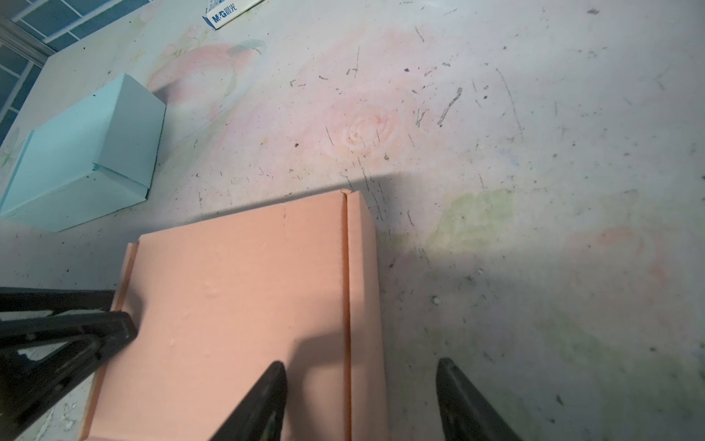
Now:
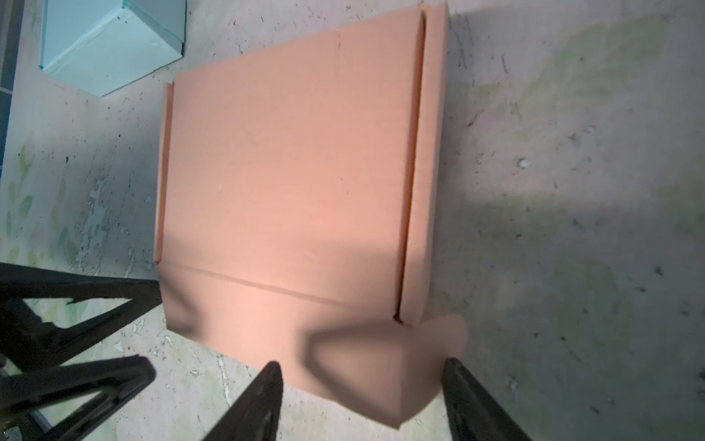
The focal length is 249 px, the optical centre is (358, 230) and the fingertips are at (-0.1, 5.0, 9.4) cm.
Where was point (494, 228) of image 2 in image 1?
[421, 362]
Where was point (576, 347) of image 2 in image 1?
out of view
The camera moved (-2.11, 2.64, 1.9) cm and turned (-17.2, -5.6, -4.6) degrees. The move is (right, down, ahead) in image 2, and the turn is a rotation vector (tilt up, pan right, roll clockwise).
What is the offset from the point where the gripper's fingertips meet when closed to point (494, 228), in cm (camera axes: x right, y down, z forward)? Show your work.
Same point in image 1: (421, 362)
Lens distortion: small
Corrected for the turn = (421, 362) rotated by (17.2, 5.6, 4.6) degrees = (432, 284)
Shift in x = 432 - 494 = -62 px
Pixels from centre = 432 - 358 = 74 px
Depth = (focal length · move right - pixels from centre · move ahead) / shift = (249 · (-2.11) - 74 · 1.9) / (-62) = (-525.39 - 140.6) / (-62) = -665.99 / (-62) = 10.7 cm
Right of the camera = (x - centre x) · depth / focal length = (494 - 358) · 10.7 / 249 = 5.8 cm
Down from the camera = (y - centre y) · depth / focal length = (228 - 230) · 10.7 / 249 = -0.1 cm
Offset = (right, down, depth) - fingertips = (5.8, -0.1, 10.7) - (-0.1, 5.0, 9.4) = (5.9, -5.1, 1.3) cm
Between the fingers? no
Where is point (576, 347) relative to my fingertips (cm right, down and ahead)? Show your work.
Same point in image 1: out of view, so can't triangulate
Estimated depth ≈ 9.9 cm
Right of the camera ≈ 8.7 cm
Down from the camera ≈ 4.3 cm
Offset = (right, down, depth) - fingertips = (8.7, 4.3, 9.9) - (-0.1, 5.0, 9.4) = (8.8, -0.7, 0.5) cm
Between the fingers? no
